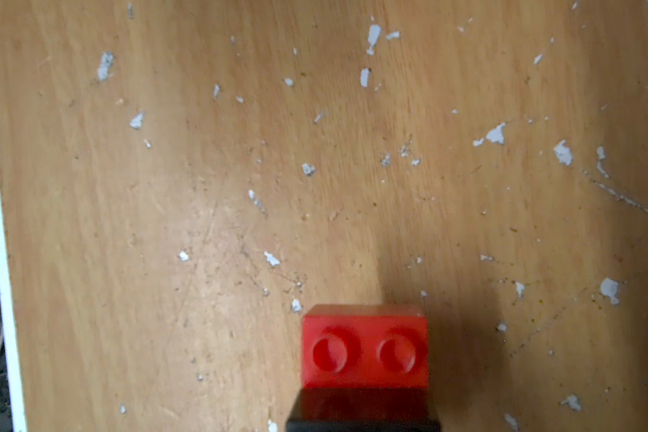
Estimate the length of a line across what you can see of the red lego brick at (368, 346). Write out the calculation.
Actual size ≈ 2.8 cm
Edges: (302, 346), (427, 346)
Size in pixels = 427 - 302 = 125 px
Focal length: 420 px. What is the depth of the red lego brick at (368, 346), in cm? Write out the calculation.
Depth = focal length * actual size / size in pixels = 420 * 2.8 / 125 = 9.4 cm
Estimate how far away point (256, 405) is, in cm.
16.3
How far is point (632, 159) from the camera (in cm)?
15.5
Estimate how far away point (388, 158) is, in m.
0.161
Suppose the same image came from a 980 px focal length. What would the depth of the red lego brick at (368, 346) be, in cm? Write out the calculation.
Depth = focal length * actual size / size in pixels = 980 * 2.8 / 125 = 22.0 cm
